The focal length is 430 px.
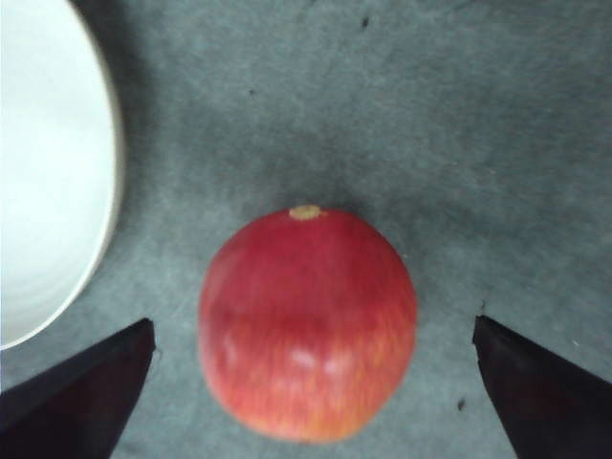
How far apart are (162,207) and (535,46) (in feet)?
0.574

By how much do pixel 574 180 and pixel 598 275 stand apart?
39 mm

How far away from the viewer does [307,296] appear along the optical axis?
0.417ft

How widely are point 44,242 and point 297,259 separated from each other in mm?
158

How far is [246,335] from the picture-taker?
5.03 inches

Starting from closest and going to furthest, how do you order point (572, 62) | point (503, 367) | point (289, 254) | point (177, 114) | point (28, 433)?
1. point (28, 433)
2. point (503, 367)
3. point (289, 254)
4. point (572, 62)
5. point (177, 114)

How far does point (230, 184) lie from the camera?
200 millimetres

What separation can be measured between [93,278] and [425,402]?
17.4cm

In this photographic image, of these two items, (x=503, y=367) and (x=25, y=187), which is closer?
(x=503, y=367)

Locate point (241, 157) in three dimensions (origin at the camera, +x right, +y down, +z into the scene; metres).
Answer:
(-0.033, -0.033, 0.198)

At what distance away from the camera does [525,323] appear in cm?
18.0

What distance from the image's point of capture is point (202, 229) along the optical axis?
8.14 inches

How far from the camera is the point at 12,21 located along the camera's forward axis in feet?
0.668

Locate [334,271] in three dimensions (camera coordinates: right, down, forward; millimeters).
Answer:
(6, 13, 131)

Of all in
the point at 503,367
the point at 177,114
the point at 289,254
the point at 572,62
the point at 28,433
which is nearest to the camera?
the point at 28,433

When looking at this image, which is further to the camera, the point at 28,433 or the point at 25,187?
the point at 25,187

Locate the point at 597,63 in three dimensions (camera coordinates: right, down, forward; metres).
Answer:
(0.107, -0.062, 0.163)

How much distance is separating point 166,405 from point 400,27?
211mm

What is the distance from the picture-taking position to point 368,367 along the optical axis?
0.419 feet

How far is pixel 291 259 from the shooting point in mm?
134

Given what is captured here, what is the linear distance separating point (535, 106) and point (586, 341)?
9.7 cm

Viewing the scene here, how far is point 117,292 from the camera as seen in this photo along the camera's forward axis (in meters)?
0.222

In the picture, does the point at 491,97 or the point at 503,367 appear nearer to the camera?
the point at 503,367
